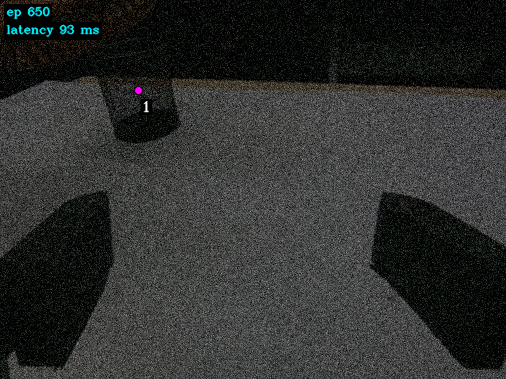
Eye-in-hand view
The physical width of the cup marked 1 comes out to 7.7cm.
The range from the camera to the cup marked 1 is 36.7cm.
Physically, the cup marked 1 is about 12.5cm in length.
